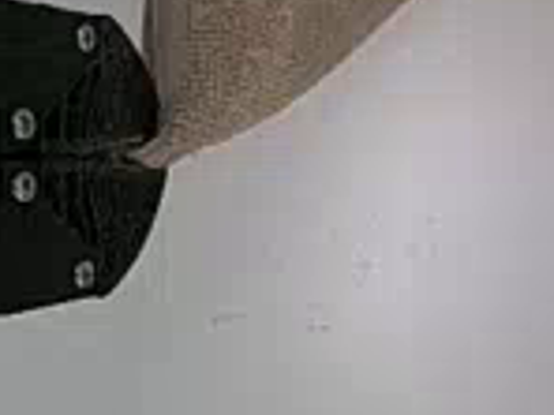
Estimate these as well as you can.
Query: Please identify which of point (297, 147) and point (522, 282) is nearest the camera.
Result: Between point (297, 147) and point (522, 282), the lens is nearest to point (297, 147).
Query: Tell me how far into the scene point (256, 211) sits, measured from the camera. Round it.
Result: The distance from the camera to point (256, 211) comes out to 36 centimetres.
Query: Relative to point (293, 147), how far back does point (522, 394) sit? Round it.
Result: The extra depth of point (522, 394) over point (293, 147) is 14 centimetres.
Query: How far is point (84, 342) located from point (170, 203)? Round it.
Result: The actual distance between point (84, 342) and point (170, 203) is close to 7 centimetres.
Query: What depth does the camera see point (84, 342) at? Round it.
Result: Point (84, 342) lies at roughly 36 centimetres from the camera.
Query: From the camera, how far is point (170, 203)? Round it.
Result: Looking through the camera, point (170, 203) is about 35 centimetres away.
